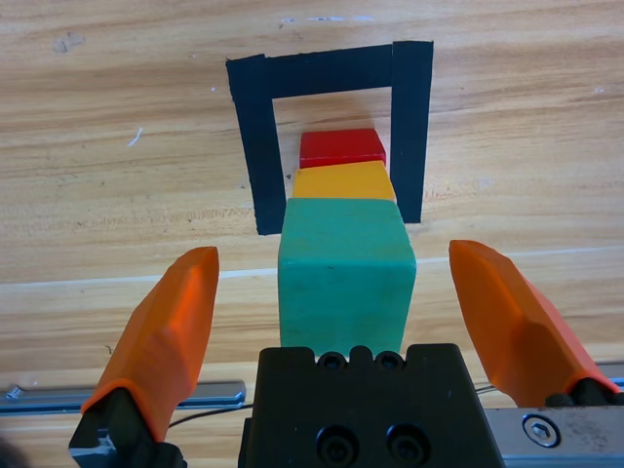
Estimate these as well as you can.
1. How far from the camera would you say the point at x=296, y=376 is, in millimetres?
72 mm
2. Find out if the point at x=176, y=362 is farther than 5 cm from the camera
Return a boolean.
True
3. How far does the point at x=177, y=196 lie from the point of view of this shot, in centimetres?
23.1 cm
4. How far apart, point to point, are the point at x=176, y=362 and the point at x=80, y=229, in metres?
0.188 m
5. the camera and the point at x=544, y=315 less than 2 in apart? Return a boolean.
False
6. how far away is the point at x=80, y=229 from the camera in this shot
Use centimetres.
24.5 cm
